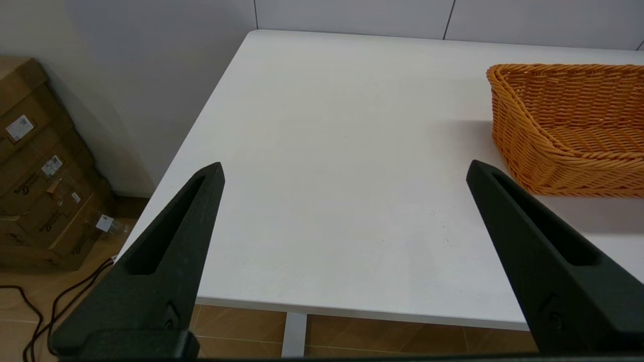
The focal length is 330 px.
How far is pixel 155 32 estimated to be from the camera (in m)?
0.737

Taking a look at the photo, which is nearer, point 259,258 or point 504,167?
point 259,258

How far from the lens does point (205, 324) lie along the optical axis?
943 millimetres

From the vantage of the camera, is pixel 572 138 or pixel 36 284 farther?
pixel 36 284

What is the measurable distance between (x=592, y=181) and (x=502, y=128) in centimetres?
11.3

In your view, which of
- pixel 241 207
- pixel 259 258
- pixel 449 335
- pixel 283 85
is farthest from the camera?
pixel 449 335

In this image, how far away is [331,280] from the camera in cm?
30.3

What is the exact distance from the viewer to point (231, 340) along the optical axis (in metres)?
0.917

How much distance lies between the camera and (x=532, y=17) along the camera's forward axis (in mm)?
657

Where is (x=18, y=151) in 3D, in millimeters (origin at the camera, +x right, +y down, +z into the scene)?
(-824, -91, 860)

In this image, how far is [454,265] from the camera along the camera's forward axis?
0.320 metres

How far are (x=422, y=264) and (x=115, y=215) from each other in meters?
1.312

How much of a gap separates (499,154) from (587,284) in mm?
417

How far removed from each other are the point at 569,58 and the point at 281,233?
70.6 centimetres

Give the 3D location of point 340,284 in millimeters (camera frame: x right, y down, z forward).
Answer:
(13, 92, 301)

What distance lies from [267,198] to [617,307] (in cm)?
33.0

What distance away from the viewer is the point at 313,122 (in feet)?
1.553

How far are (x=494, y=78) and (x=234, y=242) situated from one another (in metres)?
0.369

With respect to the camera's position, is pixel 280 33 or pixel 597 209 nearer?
pixel 597 209

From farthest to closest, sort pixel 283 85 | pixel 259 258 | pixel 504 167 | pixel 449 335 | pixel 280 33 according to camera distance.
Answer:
pixel 449 335
pixel 280 33
pixel 283 85
pixel 504 167
pixel 259 258

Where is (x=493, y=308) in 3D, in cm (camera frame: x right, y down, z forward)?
(15.0, 11.1, 29.1)

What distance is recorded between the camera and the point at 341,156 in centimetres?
42.4

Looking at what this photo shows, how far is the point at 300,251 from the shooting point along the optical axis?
1.066 ft
